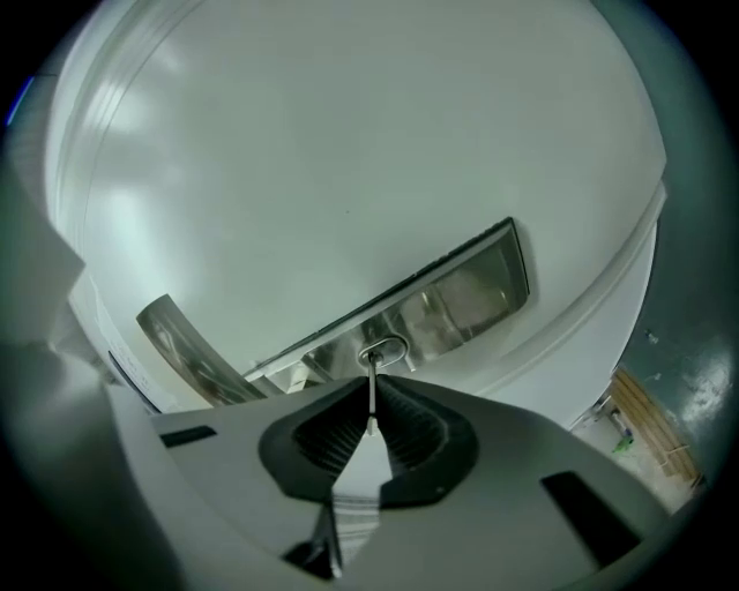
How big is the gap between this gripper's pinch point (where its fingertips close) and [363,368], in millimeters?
42

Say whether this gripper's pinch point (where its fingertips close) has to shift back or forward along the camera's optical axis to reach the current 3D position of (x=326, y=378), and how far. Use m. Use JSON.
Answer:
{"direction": "forward", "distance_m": 0.042}

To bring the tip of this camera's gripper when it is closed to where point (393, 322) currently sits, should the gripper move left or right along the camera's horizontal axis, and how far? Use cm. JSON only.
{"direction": "right", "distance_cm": 2.4}

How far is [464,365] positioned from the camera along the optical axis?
0.537 feet

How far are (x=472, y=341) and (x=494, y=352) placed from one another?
4.4cm

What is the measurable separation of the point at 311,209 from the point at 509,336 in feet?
0.704

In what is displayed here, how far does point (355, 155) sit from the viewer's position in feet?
0.294

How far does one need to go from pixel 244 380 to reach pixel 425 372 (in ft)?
0.647

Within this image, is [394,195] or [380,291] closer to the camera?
[394,195]

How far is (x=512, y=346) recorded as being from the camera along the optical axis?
0.522 feet

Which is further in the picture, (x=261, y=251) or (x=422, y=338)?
(x=422, y=338)

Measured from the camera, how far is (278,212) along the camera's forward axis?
10.1cm

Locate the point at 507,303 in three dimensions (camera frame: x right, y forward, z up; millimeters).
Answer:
(120, 131, -9)

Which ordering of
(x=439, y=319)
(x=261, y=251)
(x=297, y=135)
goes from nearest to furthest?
(x=297, y=135) < (x=261, y=251) < (x=439, y=319)

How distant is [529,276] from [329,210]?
0.175 m

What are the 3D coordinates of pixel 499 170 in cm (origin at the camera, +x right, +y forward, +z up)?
(9.1, 9.3, 8.7)

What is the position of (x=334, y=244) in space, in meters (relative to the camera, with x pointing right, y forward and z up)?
(-0.024, 0.111, 0.032)

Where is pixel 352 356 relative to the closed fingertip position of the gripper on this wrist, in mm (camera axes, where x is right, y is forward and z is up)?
(-9, 36, -1)

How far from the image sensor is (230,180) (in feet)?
0.288

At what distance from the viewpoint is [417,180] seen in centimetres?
9.7

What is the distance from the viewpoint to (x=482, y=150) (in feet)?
0.287

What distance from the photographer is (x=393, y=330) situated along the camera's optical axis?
0.448 feet

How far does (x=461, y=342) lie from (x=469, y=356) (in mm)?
29

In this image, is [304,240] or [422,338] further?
[422,338]

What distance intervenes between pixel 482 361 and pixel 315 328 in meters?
0.175

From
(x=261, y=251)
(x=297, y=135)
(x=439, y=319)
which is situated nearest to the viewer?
(x=297, y=135)

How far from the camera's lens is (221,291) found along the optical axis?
12.2 cm
